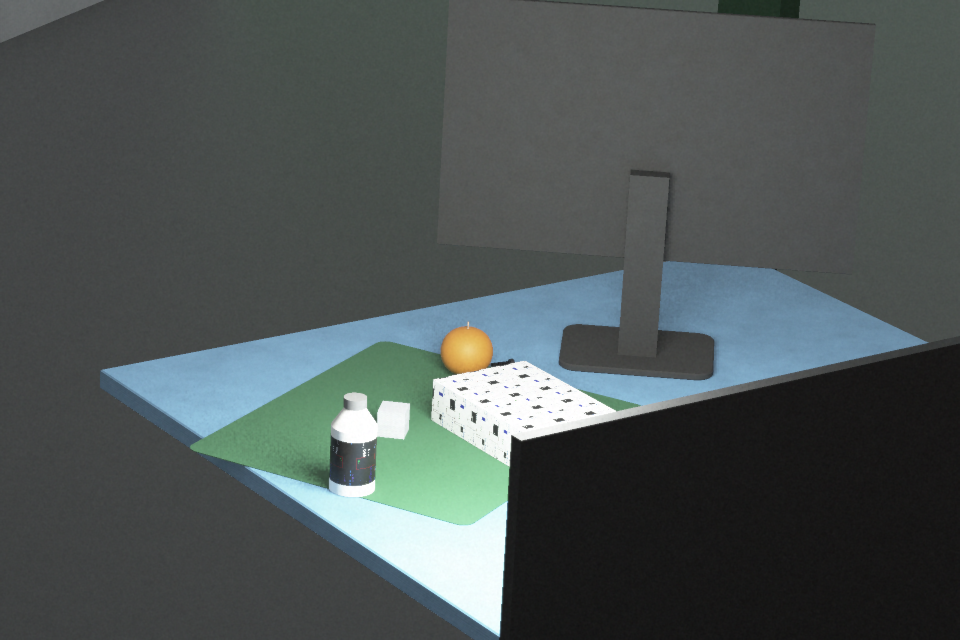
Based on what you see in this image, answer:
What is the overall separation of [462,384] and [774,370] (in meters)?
0.526

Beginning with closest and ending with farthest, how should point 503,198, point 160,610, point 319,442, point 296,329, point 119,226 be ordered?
point 319,442 < point 503,198 < point 160,610 < point 296,329 < point 119,226

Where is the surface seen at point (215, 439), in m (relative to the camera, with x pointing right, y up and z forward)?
(-0.351, -0.159, 4.550)

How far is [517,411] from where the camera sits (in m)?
4.537

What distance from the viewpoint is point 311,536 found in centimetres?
599.8

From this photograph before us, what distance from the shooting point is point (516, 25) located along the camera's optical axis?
187.75 inches

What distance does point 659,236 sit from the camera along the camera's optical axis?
4832mm

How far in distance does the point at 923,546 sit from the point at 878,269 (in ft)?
10.350

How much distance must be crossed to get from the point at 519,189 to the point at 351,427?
2.044ft

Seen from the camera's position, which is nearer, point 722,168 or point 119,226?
point 722,168

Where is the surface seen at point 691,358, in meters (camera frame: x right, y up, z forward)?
(0.302, -0.055, 4.899)

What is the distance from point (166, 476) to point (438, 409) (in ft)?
5.480

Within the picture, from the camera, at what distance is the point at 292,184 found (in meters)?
7.826

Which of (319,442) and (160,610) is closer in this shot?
(319,442)

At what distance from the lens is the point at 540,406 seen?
179.45 inches

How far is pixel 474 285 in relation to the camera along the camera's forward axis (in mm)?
7253

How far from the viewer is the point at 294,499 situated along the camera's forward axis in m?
4.383
